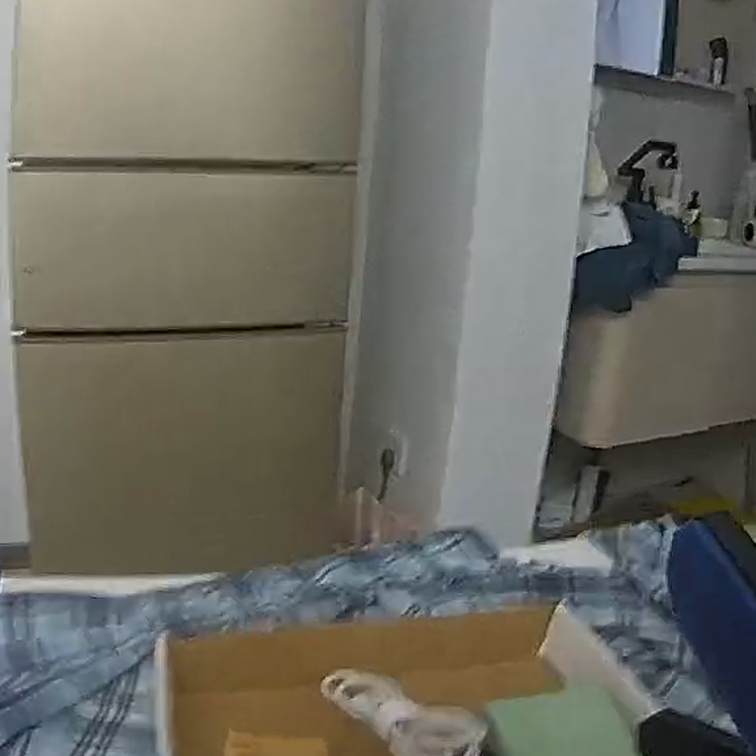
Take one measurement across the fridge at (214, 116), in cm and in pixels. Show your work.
Actual span ≈ 51.3 cm
Edge pixels: (13, 107), (360, 124)
Apparent span = √((360 − 13)² + (124 − 107)²) = 347 px
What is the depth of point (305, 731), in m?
0.38
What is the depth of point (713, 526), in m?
0.10
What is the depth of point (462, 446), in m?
1.52
